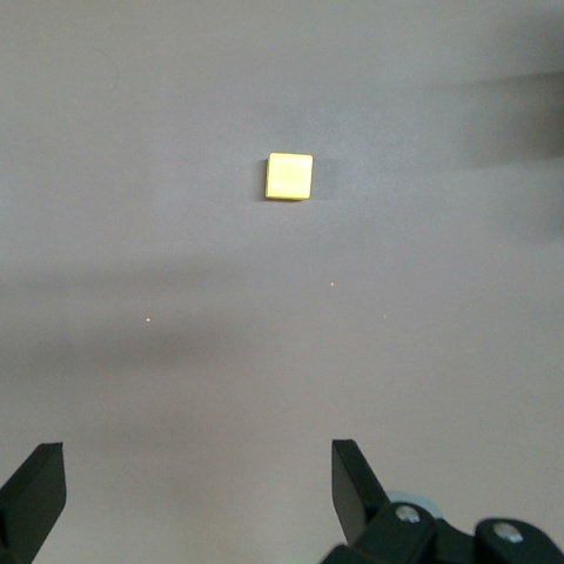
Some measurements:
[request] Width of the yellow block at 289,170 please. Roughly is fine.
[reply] 5cm
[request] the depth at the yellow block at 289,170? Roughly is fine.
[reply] 53cm
